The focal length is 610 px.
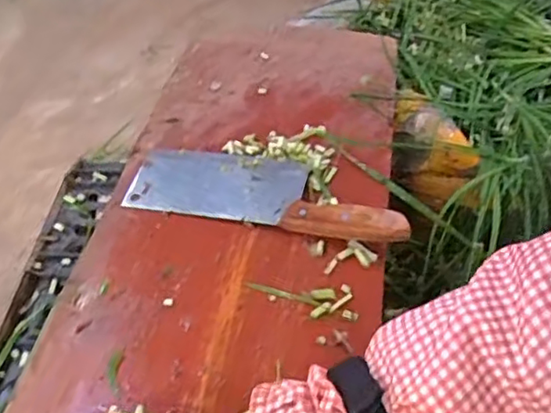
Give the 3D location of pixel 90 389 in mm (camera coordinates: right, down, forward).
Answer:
(-143, 142, 480)

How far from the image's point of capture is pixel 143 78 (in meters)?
1.459

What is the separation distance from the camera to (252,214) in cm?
58.6

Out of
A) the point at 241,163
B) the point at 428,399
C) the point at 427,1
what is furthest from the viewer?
the point at 427,1

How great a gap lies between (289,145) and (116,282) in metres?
0.226

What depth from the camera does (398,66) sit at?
787 mm

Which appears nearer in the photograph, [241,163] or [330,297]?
[330,297]

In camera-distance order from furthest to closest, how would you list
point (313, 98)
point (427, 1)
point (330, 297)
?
point (427, 1) → point (313, 98) → point (330, 297)

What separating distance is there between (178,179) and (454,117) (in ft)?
1.095

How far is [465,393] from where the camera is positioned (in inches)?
12.00

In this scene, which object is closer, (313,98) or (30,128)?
(313,98)

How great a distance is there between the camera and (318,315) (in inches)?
20.02

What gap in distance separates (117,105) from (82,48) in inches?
8.85

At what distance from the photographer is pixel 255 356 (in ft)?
1.595

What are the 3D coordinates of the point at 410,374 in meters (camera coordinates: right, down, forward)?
(0.072, 0.089, 0.321)

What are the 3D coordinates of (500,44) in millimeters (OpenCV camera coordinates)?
(322, -231, 858)

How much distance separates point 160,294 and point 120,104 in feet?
3.077

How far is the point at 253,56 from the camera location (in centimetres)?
79.5

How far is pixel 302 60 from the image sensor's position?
30.47 inches

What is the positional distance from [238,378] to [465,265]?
0.421 metres

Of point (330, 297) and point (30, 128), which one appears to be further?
point (30, 128)

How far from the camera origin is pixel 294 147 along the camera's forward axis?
0.641 metres
